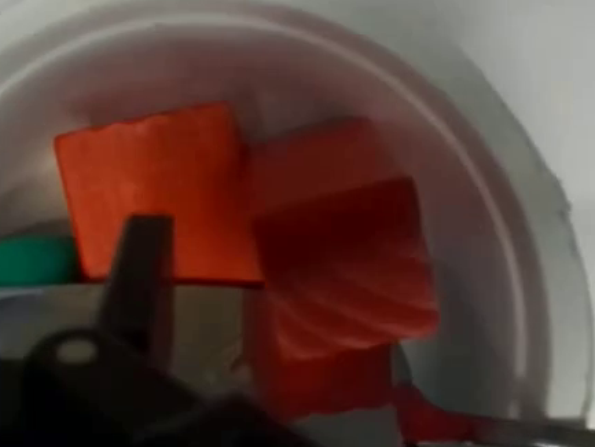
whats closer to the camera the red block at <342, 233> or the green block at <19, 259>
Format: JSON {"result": "red block"}
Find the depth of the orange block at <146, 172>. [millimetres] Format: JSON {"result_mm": 210}
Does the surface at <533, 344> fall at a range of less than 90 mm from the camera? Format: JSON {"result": false}
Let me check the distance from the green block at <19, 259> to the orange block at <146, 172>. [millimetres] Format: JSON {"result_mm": 37}
